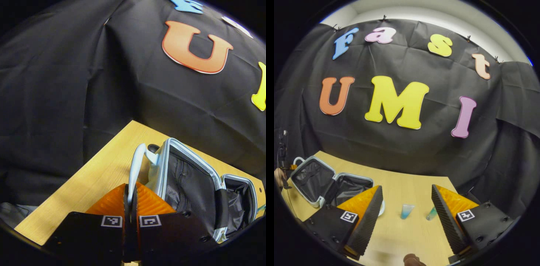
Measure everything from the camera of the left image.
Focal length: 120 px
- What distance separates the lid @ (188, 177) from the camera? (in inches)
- approximately 9.2 in
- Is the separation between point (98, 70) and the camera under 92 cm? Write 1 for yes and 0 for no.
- 1
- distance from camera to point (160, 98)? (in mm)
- approximately 423 mm
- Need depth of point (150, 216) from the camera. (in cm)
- approximately 6.2 cm
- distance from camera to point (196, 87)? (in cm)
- approximately 36.4 cm
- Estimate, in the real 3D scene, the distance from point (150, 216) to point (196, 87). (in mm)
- approximately 456 mm
